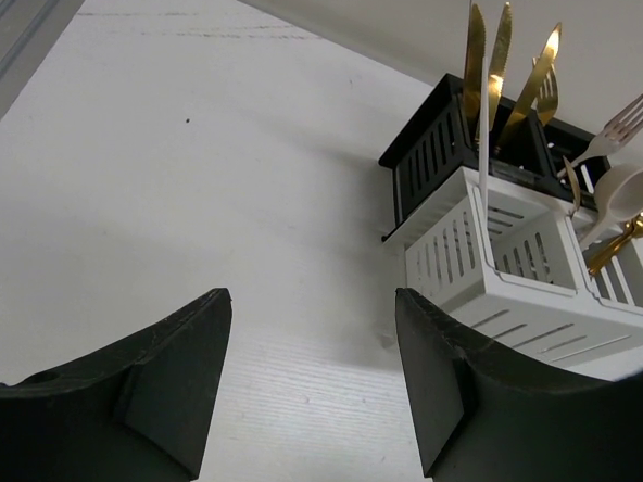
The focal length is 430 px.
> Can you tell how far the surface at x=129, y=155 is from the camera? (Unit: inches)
14 in
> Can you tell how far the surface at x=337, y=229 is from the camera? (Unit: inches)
16 in
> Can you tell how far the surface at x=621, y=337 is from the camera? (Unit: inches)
13 in
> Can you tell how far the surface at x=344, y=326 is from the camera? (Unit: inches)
14 in
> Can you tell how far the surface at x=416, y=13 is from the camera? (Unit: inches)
22 in
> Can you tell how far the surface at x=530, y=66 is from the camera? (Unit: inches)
24 in
